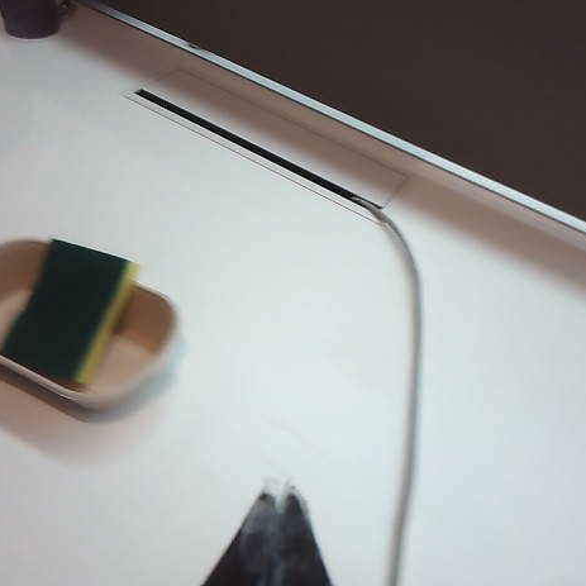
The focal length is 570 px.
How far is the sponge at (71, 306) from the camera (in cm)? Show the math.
Real size ≈ 10.0 cm
Edge pixels: (42, 372), (96, 250)
Size in pixels = √((96 - 42)² + (372 - 250)²) = 133 px
Depth = focal length × real size / size in pixels = 570 × 10.0 / 133 = 42.9 cm
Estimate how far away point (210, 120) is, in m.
0.748
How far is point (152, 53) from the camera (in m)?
0.844
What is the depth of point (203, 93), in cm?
79.1
